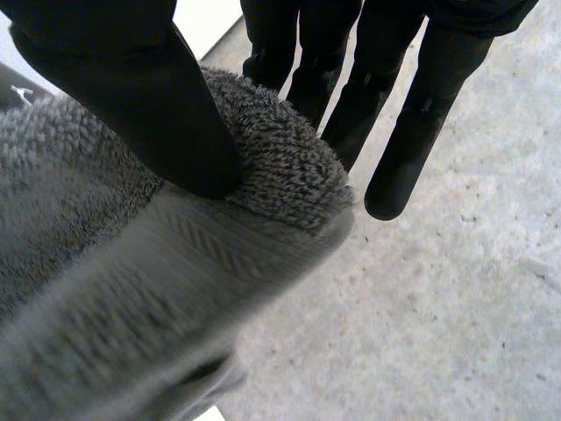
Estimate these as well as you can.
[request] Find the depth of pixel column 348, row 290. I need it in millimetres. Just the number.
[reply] 625
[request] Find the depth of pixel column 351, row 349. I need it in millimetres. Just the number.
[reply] 603
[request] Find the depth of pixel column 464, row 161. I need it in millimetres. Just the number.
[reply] 583
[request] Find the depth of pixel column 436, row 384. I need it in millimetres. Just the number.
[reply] 539
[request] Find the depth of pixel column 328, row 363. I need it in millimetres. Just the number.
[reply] 616
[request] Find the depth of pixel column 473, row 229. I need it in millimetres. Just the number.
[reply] 553
